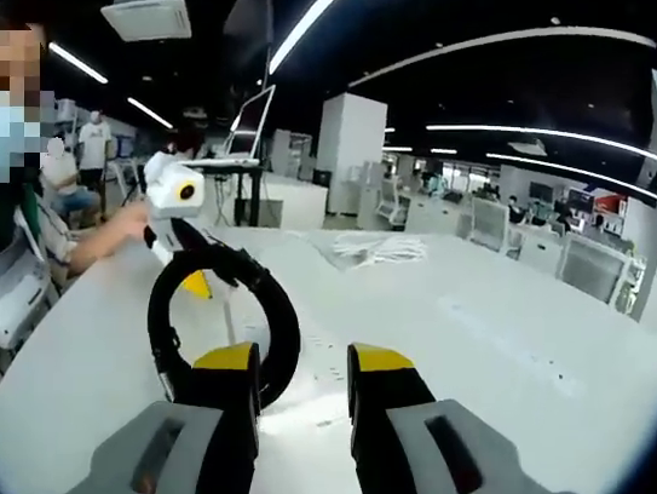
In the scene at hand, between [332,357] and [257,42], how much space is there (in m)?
0.789

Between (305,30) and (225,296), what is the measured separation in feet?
10.064

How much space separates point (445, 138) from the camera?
471.2 cm

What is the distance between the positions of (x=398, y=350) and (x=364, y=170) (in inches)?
161.41

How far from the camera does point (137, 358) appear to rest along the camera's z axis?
0.176 meters

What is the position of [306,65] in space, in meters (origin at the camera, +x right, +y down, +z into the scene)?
(-0.302, -3.033, 3.494)

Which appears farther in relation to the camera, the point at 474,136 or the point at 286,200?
the point at 474,136

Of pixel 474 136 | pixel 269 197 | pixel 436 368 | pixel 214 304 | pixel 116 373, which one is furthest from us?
pixel 474 136

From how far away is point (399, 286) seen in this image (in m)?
0.446

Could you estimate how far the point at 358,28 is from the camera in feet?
7.307

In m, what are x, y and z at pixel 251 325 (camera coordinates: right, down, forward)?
(-0.091, 0.095, 0.287)

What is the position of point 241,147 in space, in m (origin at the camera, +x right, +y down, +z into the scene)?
(-0.290, -0.336, 0.776)

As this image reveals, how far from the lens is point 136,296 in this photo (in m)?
0.271

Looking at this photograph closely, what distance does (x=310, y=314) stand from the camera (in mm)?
330

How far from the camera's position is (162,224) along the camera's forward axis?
265 mm

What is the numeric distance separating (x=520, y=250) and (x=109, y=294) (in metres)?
2.461

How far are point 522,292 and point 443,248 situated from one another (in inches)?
12.82

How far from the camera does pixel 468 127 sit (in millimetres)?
4095

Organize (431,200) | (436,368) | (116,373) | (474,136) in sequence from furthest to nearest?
(474,136)
(431,200)
(436,368)
(116,373)

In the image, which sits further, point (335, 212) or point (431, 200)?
point (335, 212)

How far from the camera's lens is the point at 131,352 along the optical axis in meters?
0.179

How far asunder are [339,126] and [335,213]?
1639mm

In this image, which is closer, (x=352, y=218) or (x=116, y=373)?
(x=116, y=373)
